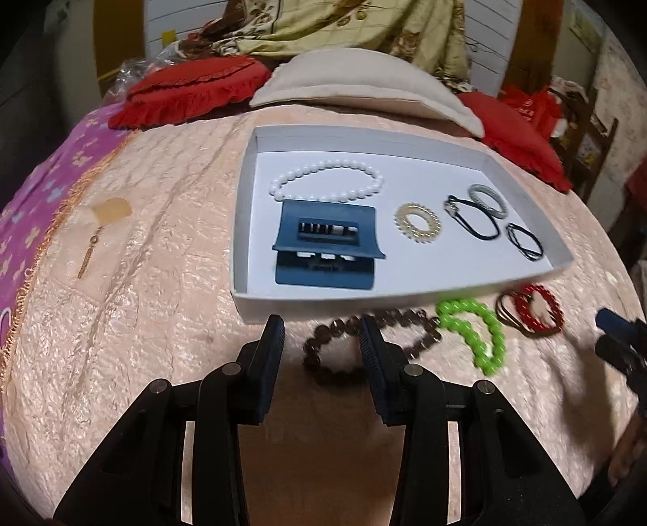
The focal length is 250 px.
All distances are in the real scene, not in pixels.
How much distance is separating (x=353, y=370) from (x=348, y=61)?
0.471 meters

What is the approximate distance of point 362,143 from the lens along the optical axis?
0.870ft

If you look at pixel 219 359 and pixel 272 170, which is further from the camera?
pixel 272 170

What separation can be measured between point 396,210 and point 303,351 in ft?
0.486

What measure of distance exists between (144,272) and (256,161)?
161 millimetres

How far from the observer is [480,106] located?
42.2 cm

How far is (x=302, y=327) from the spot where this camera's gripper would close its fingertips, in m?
0.015

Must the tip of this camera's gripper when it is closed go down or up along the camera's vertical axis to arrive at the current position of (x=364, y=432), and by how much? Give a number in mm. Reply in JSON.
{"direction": "down", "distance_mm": 52}

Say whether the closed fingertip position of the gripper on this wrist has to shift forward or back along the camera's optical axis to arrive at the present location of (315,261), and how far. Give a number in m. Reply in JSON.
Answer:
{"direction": "forward", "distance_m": 0.021}

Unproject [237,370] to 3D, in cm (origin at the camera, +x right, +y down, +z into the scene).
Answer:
(-2.8, 3.6, 7.6)

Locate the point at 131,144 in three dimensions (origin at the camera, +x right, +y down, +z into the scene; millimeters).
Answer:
(-303, -194, 279)

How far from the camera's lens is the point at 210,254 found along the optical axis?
163mm

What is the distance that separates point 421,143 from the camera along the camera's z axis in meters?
0.271

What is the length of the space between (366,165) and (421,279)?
0.138m

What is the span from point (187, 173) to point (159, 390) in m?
0.232

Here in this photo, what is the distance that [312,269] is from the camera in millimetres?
153

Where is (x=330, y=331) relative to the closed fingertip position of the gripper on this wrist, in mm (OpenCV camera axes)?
(6, 2, 5)

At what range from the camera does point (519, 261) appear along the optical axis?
0.641 feet

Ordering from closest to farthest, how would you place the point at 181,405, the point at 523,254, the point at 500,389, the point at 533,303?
the point at 181,405 → the point at 500,389 → the point at 533,303 → the point at 523,254

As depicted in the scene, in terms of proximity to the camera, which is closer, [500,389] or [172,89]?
[500,389]

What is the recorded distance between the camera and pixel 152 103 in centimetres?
28.9

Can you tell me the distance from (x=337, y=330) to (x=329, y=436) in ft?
0.195

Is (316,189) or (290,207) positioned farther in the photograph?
(316,189)

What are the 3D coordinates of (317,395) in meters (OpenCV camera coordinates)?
(-0.001, 0.068, 0.118)

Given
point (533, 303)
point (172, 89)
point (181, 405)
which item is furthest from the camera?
point (172, 89)

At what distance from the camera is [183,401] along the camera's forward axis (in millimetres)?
64

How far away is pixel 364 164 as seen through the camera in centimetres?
24.3
